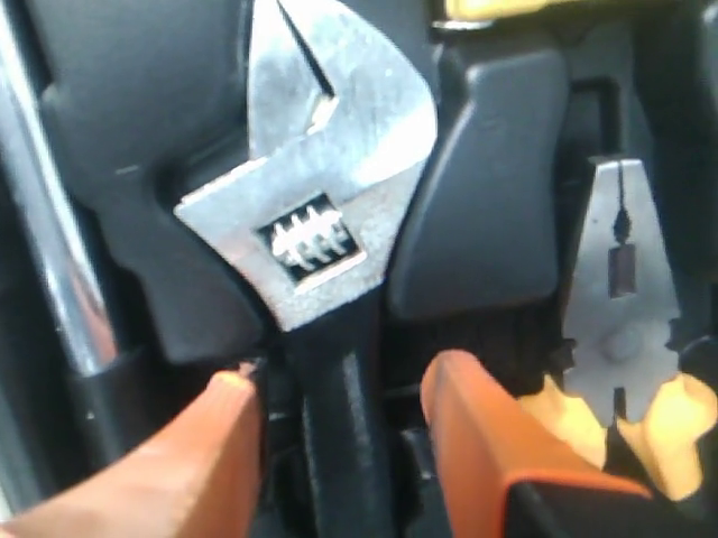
distance from camera to the pliers @ (623, 303): 123 mm
distance from camera to the adjustable wrench @ (309, 224): 109 mm
depth to the spot at (146, 166): 105 mm
